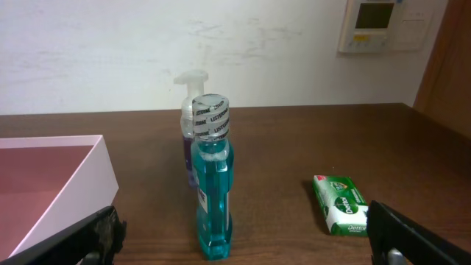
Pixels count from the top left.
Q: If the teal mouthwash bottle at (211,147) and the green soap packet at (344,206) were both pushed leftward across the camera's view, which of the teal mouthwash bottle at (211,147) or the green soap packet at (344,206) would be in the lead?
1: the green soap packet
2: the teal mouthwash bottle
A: 2
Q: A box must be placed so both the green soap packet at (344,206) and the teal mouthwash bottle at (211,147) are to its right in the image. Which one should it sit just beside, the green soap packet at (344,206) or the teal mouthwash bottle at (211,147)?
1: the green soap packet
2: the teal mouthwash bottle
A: 2
